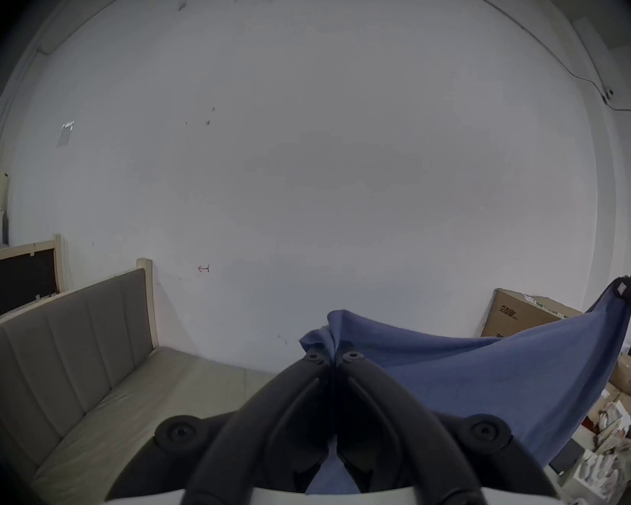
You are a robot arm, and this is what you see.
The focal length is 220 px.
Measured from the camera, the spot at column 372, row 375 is 7.5 cm away.
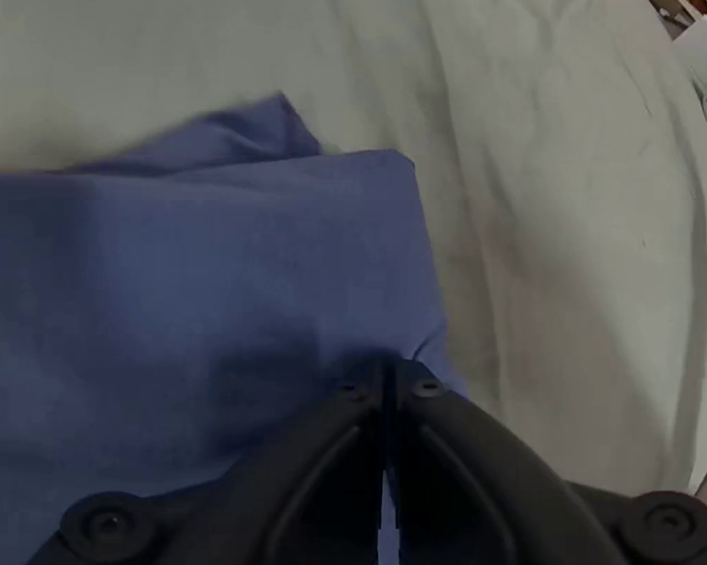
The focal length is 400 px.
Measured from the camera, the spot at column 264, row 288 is 12.9 cm away.
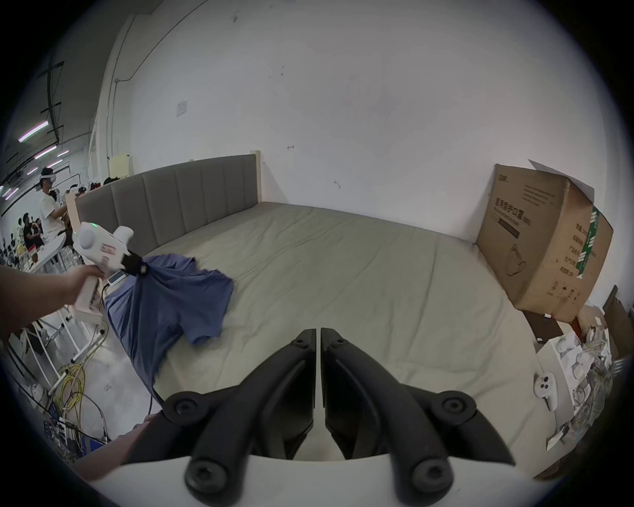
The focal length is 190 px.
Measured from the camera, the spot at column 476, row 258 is 69.8 cm away.
